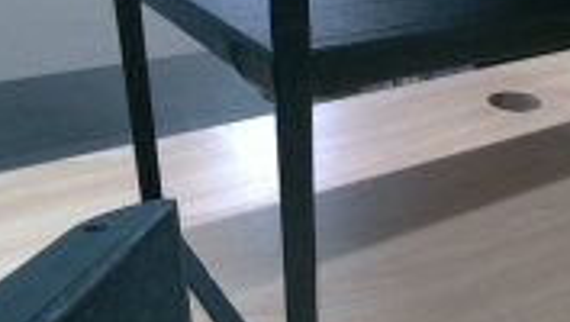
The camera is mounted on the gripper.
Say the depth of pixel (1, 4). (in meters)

1.512 m

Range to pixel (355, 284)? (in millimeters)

423 mm

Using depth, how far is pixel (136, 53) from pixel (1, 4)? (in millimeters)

1238 mm

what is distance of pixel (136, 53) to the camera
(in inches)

15.3 in

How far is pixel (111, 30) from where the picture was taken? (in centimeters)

160.7 cm

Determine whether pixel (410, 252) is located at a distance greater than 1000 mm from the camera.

no

